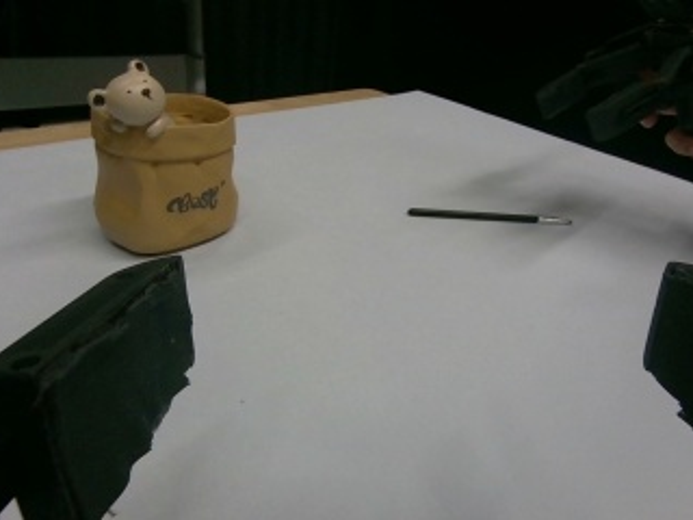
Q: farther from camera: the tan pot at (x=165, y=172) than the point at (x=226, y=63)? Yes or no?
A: no
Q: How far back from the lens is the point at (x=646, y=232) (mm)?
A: 406 millimeters
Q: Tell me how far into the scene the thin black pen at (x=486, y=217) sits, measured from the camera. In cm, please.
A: 38 centimeters
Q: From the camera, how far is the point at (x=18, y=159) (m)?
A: 0.37 meters
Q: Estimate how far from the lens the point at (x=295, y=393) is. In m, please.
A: 0.21 meters
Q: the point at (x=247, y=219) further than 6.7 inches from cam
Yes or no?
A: yes
